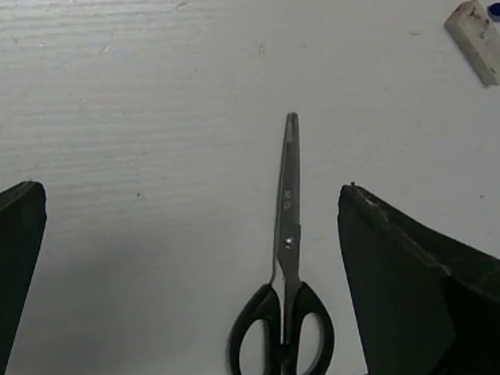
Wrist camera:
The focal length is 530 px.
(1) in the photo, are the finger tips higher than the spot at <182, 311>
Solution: yes
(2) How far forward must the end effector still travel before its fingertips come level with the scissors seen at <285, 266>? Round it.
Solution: 5 centimeters
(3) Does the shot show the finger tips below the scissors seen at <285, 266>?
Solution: no
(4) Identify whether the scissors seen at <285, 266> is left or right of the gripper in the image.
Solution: right
